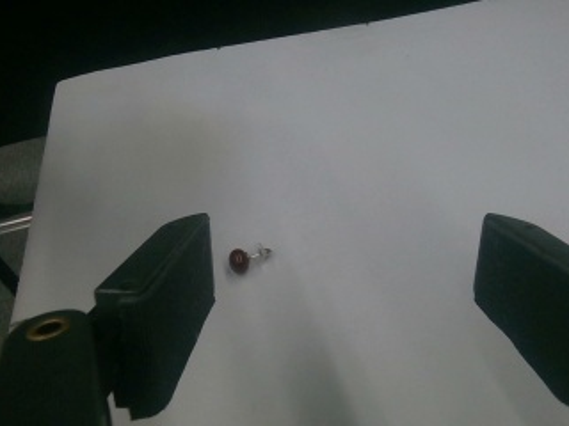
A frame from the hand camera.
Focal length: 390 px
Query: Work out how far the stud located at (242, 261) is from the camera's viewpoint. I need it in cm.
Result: 17.7
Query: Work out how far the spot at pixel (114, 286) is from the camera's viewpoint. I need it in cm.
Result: 6.7
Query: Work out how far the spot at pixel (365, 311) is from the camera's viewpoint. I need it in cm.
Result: 16.4
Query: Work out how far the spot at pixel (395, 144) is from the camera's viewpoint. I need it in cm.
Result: 23.2
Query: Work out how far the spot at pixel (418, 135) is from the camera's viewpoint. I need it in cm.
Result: 23.5
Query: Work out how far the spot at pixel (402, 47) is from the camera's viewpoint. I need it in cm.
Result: 30.8
